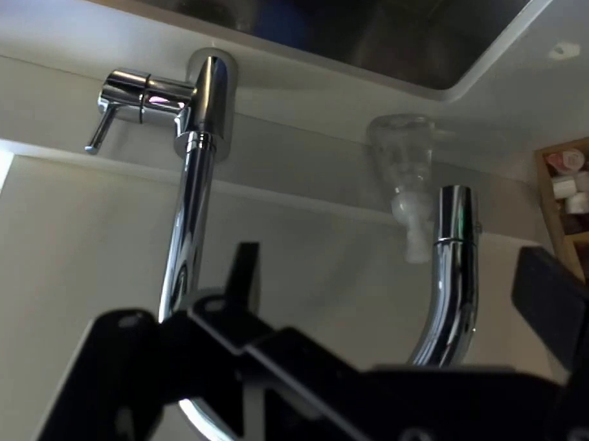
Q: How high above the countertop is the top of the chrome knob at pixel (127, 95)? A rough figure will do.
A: It reaches 8 cm.
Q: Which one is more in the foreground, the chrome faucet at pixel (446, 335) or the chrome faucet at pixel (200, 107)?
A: Going with the chrome faucet at pixel (446, 335).
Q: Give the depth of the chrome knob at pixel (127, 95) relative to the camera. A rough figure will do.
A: Estimated at 44 cm.
